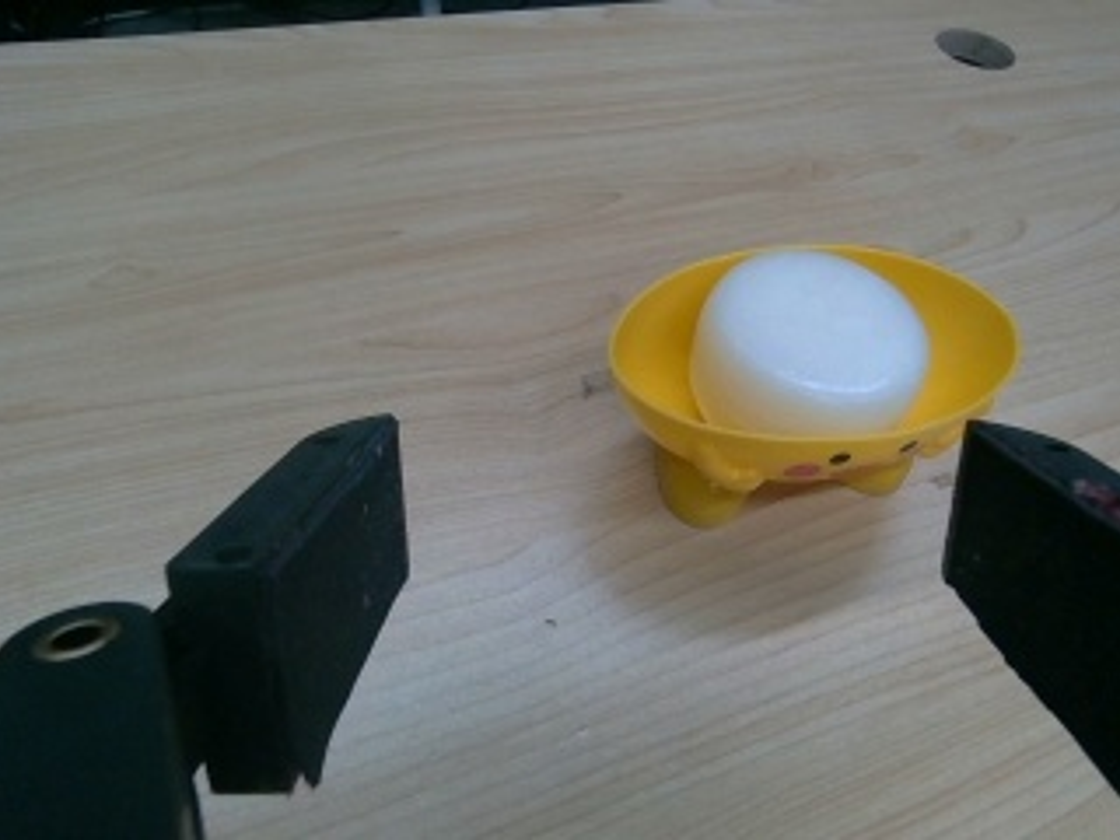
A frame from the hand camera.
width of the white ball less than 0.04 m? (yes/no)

No

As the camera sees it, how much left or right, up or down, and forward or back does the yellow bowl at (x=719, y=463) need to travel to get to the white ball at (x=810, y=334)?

0.025 m to the right, 0.035 m up, 0.001 m forward

